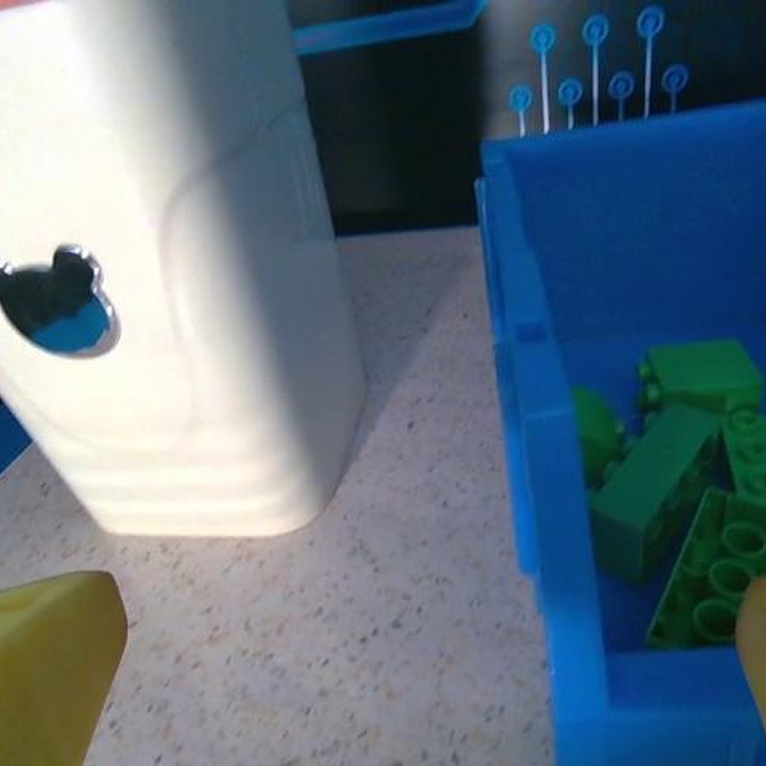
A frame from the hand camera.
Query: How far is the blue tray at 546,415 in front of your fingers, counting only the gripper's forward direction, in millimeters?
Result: around 44 millimeters
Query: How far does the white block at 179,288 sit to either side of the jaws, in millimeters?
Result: left 80 millimeters
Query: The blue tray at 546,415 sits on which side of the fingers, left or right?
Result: right
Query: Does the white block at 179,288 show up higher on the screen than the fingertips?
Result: yes
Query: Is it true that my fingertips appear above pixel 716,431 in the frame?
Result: no
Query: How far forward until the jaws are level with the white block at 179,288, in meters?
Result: around 0.121 meters
